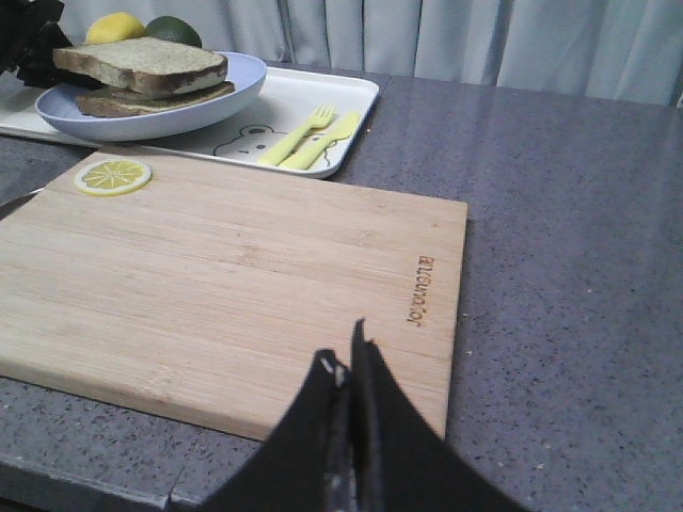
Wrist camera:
[INFO] estimated depth of the spot at [299, 26] (centimeters): 74.3
[INFO] camera range to the spot at [602, 113] (centimeters): 65.4
[INFO] lens-to-spot at [485, 128] distance (centimeters): 60.5
